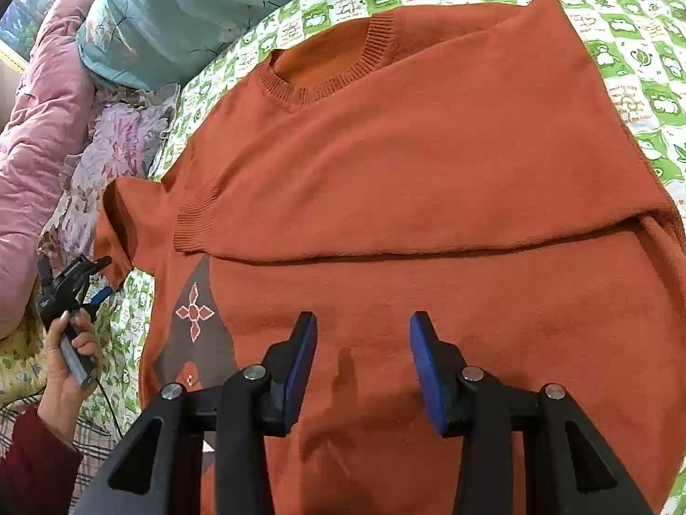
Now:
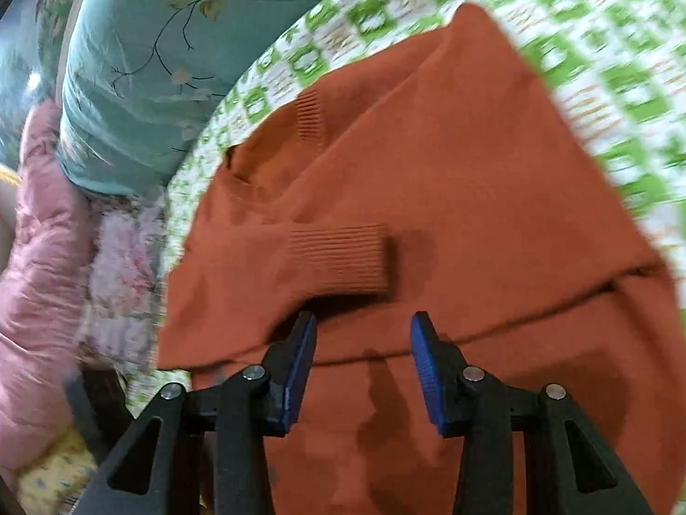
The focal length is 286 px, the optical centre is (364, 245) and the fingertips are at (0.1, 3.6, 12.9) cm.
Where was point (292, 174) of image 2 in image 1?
[343, 81]
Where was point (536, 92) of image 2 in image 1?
[592, 74]
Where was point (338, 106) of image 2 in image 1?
[415, 31]
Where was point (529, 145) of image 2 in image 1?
[577, 108]
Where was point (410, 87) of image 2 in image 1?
[482, 37]
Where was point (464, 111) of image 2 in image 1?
[529, 67]
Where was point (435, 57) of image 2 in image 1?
[511, 22]
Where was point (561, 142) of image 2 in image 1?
[606, 113]
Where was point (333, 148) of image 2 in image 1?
[396, 66]
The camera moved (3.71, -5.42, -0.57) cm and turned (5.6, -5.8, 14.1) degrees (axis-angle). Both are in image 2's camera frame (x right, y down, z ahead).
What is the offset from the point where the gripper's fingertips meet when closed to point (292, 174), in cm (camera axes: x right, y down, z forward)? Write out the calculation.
Same point in image 1: (343, 81)
Lens distortion: too large to triangulate
Depth ≈ 24.6 cm
Right of the camera ≈ -6.4 cm
Down from the camera ≈ -6.4 cm
Offset = (right, down, depth) - fingertips = (-6.4, -6.4, 24.6) - (0.1, 3.6, 12.9) = (-6.5, -10.0, 11.7) cm
Would closing now pinch that exact spot? no
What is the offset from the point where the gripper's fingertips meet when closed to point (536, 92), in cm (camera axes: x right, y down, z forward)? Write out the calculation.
Same point in image 1: (592, 74)
Lens distortion: too large to triangulate
Depth ≈ 12.4 cm
Right of the camera ≈ 9.9 cm
Down from the camera ≈ -8.8 cm
Offset = (right, down, depth) - fingertips = (9.9, -8.8, 12.4) - (0.1, 3.6, 12.9) = (9.8, -12.4, -0.5) cm
Would closing now pinch that exact spot? no
